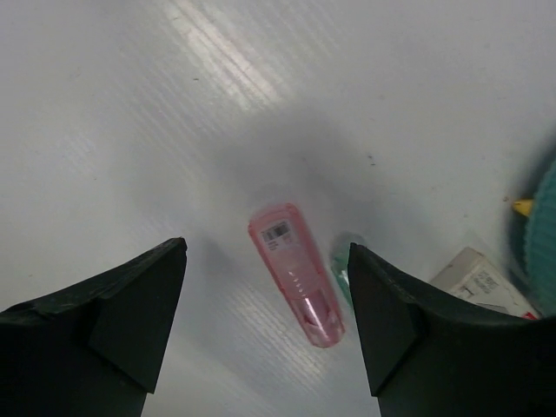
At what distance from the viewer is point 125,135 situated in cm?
16.6

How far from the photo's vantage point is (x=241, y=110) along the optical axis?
0.165 m

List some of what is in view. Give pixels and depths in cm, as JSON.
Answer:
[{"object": "green capsule", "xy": [340, 268], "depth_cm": 17.8}, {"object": "pink capsule", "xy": [295, 276], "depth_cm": 17.2}]

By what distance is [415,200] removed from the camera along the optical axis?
179mm

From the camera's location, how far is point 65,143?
0.543ft

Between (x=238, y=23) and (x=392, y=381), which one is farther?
(x=238, y=23)

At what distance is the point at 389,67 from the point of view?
0.163 meters

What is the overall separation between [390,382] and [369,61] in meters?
0.139

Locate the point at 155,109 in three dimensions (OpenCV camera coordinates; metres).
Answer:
(-0.059, -0.049, 0.164)

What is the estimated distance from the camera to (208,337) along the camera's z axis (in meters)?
0.192

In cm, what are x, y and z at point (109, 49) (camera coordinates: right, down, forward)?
(-7.8, -7.5, 15.7)

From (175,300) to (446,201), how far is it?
14.3 cm

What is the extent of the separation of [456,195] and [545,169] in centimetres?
4.8

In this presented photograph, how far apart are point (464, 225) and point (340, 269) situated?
2.84 inches

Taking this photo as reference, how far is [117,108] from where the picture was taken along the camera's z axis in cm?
16.3

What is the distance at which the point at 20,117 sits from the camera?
162 mm

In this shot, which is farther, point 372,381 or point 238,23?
point 238,23
